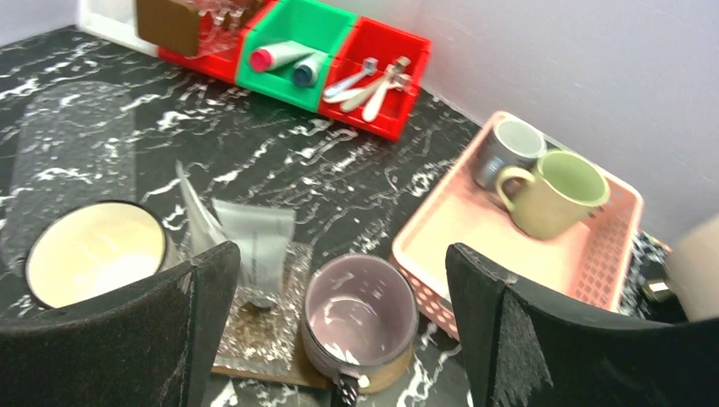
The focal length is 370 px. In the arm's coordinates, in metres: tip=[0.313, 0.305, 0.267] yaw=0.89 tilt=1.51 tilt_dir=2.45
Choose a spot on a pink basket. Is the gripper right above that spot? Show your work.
Pink basket: at (577, 263)
Where the gripper would land: (316, 349)
Gap right in the picture ≈ 0.338 m
Gap up in the picture ≈ 0.147 m
Picture right, in the arm's axes = (cos(yaw), sin(yaw)) = (cos(0.89), sin(0.89)) = (0.629, 0.777)
Picture up, in the arm's axes = (-sin(yaw), cos(yaw)) = (-0.777, 0.629)
Move = gap right × picture right + gap up × picture up = 0.338 × (0.629, 0.777) + 0.147 × (-0.777, 0.629) = (0.098, 0.355) m
Target = tip + move = (0.313, 0.305) + (0.098, 0.355) = (0.411, 0.660) m
Distance to move = √(0.098² + 0.355²) = 0.368 m
Lined up (within 0.02 m)? 0.368 ≥ 0.02, so no
